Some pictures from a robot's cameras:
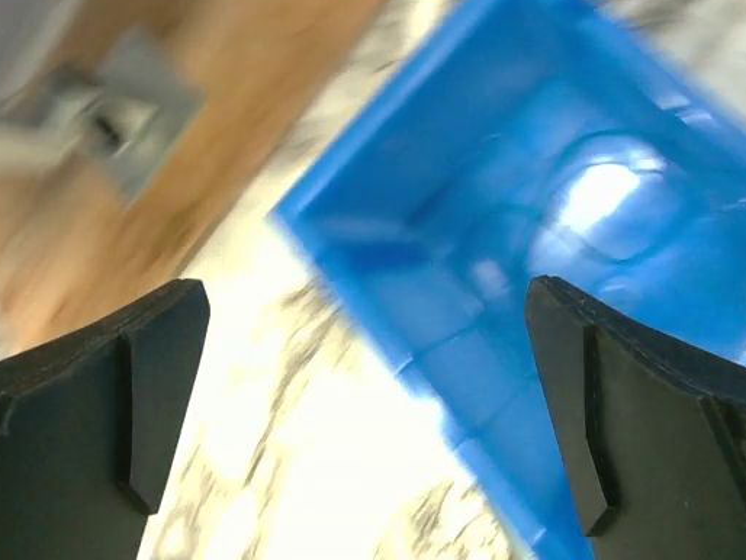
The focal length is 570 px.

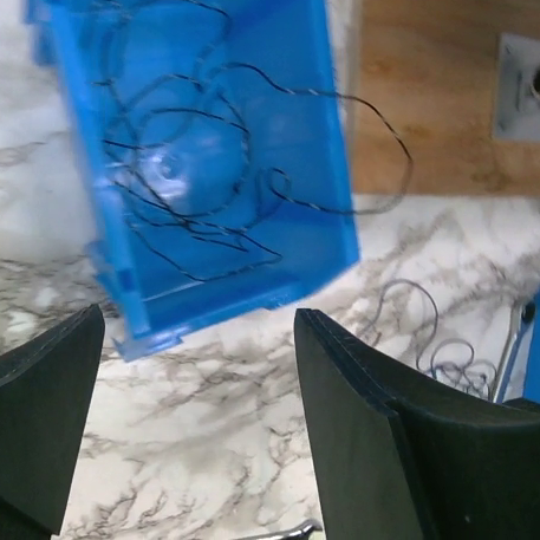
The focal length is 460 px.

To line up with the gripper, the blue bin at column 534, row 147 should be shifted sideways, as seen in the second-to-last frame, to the left.
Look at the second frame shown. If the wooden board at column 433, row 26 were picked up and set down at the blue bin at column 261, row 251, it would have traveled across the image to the left.
